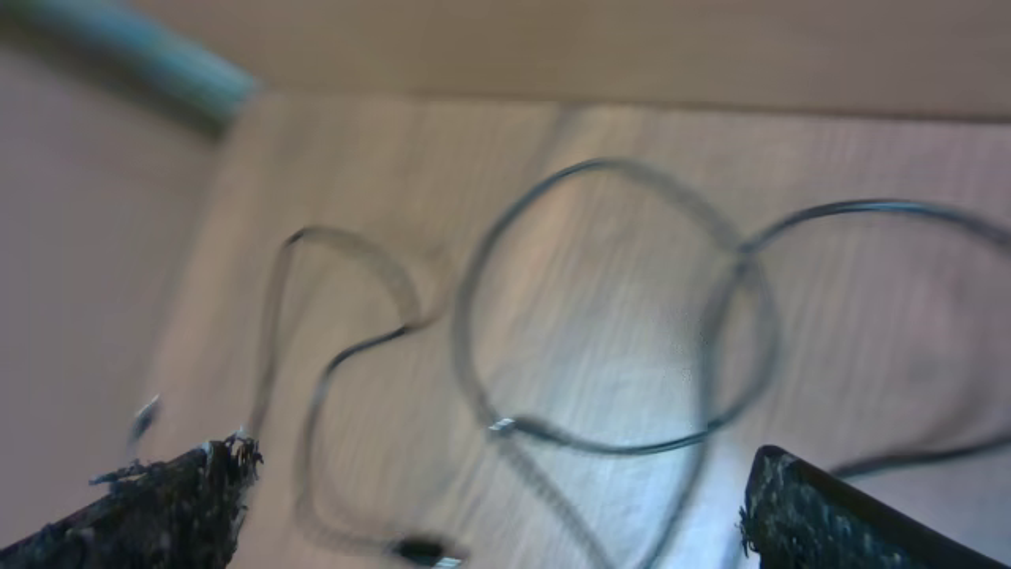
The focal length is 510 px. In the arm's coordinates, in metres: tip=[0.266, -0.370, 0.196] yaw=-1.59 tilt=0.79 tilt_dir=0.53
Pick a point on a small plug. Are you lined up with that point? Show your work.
Small plug: at (422, 546)
Going straight down, the gripper lands at: (679, 424)
Error right in the picture ≈ -0.164 m
Error up in the picture ≈ -0.081 m
Picture right, in the arm's axes = (cos(yaw), sin(yaw)) = (cos(-1.59), sin(-1.59)) = (-0.019, -1.000)
Picture up, in the arm's axes = (-sin(yaw), cos(yaw)) = (1.000, -0.019)
Move = error right · picture right + error up · picture up = -0.164 · (-0.019, -1.000) + (-0.081) · (1.000, -0.019) = (-0.078, 0.166) m
New position = tip + move = (0.266, -0.370) + (-0.078, 0.166) = (0.188, -0.204) m
Distance to move = √((-0.078)² + 0.166²) = 0.183 m
Lined up (within 0.02 m)? 0.183 ≥ 0.02, so no
